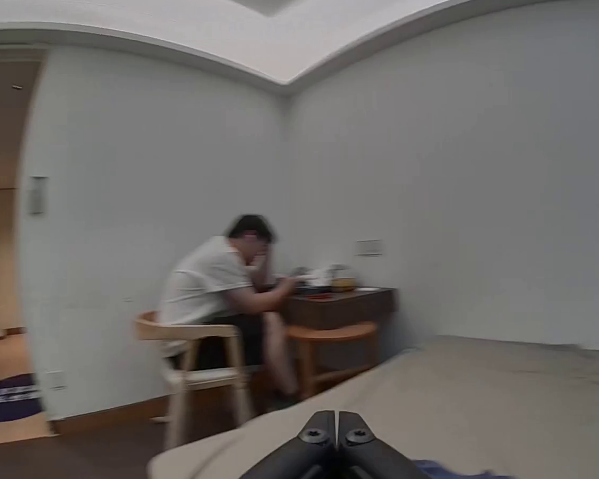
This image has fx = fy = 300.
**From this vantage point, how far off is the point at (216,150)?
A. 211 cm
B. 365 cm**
A

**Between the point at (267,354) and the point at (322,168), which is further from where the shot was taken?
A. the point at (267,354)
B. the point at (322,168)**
B

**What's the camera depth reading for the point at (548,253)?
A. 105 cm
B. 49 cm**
A

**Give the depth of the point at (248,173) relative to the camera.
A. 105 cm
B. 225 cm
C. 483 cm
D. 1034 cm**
B

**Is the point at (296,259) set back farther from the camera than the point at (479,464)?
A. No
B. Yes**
B

